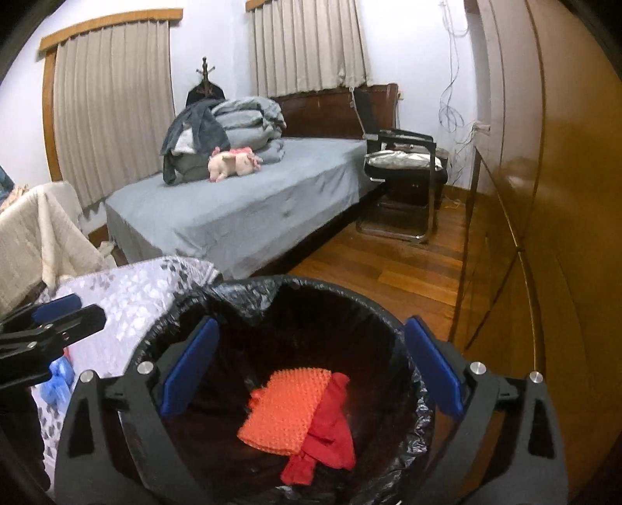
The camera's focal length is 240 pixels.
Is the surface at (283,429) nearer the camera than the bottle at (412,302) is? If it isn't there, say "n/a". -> n/a
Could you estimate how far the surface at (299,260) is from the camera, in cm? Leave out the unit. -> 128.1
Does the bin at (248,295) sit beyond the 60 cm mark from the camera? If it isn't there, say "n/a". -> no
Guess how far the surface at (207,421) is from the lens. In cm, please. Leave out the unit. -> 24.8
